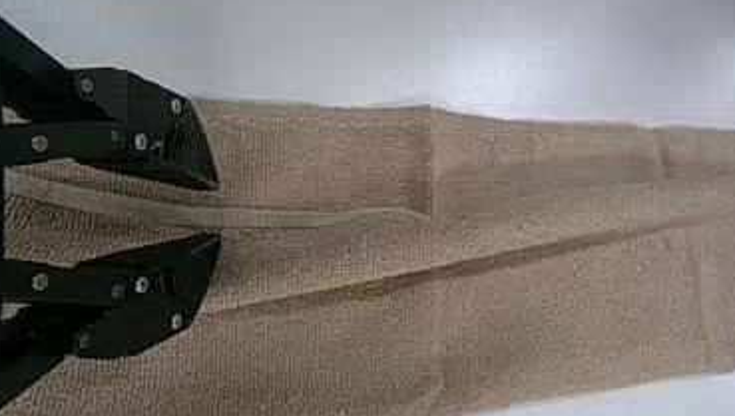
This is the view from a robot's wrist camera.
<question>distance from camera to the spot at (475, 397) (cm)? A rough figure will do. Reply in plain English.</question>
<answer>The spot at (475, 397) lies at roughly 25 cm from the camera.</answer>
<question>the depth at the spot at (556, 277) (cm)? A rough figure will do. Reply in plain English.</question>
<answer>The distance from the camera to the spot at (556, 277) is 27 cm.</answer>
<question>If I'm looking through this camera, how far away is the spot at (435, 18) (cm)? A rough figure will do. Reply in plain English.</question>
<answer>Measured from the camera, the spot at (435, 18) is 26 cm away.</answer>
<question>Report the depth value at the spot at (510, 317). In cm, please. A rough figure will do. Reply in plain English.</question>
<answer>The spot at (510, 317) is at a depth of 26 cm.</answer>
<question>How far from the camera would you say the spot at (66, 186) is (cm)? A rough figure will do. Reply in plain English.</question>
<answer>The spot at (66, 186) appears at a camera distance of 20 cm.</answer>
